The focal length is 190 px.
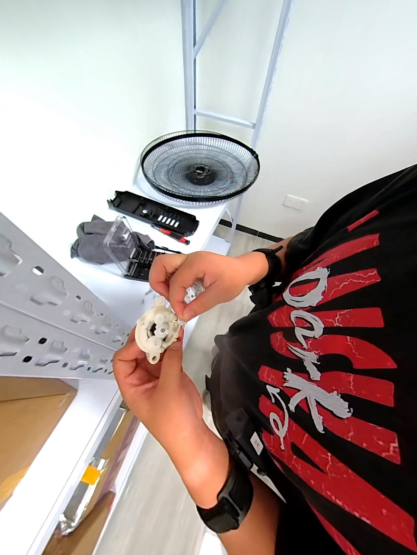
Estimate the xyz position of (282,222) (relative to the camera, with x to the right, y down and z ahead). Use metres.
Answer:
(0.656, -0.490, 1.656)

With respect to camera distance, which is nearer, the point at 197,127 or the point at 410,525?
the point at 410,525

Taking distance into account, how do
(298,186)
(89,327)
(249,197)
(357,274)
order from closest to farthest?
(357,274) → (89,327) → (298,186) → (249,197)

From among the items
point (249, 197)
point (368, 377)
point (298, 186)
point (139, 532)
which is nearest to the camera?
point (368, 377)

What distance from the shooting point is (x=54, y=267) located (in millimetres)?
173

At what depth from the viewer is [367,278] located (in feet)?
0.58

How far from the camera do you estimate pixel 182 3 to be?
2.283 ft

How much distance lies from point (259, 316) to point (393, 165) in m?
1.45

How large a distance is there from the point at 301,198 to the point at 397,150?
1.720 ft

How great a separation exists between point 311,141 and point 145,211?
1054 millimetres

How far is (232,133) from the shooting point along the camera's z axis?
40.68 inches

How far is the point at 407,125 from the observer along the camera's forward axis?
95.2 centimetres

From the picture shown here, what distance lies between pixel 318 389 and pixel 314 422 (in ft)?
0.09

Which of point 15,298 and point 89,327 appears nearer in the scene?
point 15,298

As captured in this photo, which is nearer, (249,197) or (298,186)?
(298,186)

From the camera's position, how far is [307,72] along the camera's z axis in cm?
74.5

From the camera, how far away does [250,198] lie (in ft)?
5.02

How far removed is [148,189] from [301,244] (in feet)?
2.19

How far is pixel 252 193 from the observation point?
1.48m

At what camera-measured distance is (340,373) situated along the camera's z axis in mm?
175

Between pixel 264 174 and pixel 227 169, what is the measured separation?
0.61 m

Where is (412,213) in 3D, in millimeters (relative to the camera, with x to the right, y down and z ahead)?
(229, -72, 209)

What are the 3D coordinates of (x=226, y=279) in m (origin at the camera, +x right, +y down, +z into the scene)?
(0.022, 0.002, 0.224)
